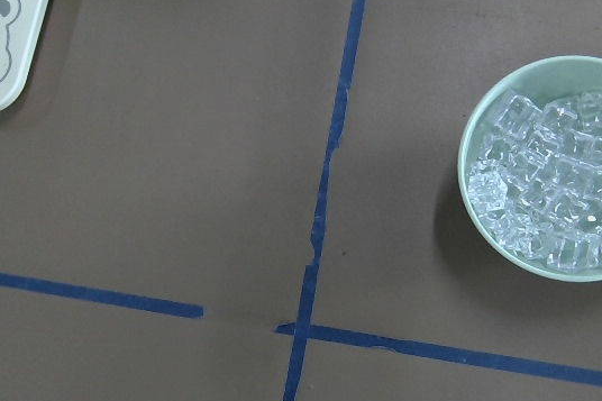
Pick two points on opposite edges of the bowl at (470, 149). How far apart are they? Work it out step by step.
Actual span: about 13.8 cm
Edge pixels: (576, 56), (576, 282)
Apparent span = 282 - 56 = 226 px
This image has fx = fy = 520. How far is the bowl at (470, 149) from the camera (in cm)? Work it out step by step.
Depth = focal length * actual span / apparent span = 520 * 13.8 / 226 = 31.8 cm
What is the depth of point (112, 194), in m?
0.39
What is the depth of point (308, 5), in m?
0.39
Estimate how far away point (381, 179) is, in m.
0.37
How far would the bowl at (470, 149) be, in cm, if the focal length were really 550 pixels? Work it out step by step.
Depth = focal length * actual span / apparent span = 550 * 13.8 / 226 = 33.6 cm
